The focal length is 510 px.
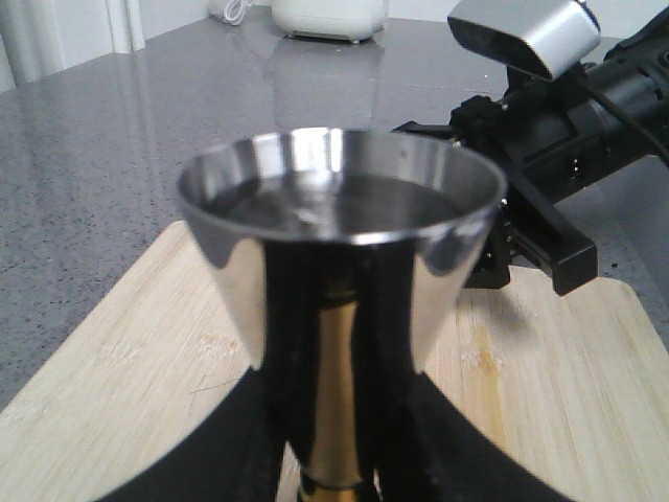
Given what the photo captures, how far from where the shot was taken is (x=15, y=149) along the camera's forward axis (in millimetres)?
455

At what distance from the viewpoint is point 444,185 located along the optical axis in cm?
9.3

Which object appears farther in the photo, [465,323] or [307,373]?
[465,323]

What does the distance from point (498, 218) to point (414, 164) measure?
148 mm

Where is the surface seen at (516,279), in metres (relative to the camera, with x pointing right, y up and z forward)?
(0.105, -0.029, 0.298)

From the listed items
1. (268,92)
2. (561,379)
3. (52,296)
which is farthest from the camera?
(268,92)

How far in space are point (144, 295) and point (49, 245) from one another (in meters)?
0.11

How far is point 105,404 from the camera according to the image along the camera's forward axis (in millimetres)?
207

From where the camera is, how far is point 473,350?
0.24 meters

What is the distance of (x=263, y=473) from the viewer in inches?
3.24

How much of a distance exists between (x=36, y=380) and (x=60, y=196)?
211mm

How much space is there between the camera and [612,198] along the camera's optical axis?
43.9 centimetres

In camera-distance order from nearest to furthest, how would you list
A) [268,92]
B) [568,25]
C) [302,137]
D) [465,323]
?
[302,137] < [568,25] < [465,323] < [268,92]

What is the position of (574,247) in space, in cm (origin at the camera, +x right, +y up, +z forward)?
(9.8, -0.7, 21.3)

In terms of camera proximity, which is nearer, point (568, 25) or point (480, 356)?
point (568, 25)

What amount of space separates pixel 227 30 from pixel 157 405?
899mm

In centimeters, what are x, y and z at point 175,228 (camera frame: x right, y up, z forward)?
(-10.0, 0.1, 32.4)

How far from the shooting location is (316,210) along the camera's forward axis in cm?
9.9

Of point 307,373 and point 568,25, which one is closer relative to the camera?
point 307,373

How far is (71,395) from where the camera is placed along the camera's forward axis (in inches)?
8.22

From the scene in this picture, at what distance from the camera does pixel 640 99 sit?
26.1 centimetres

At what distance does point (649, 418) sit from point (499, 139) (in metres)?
0.14

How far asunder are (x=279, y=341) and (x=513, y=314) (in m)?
0.23
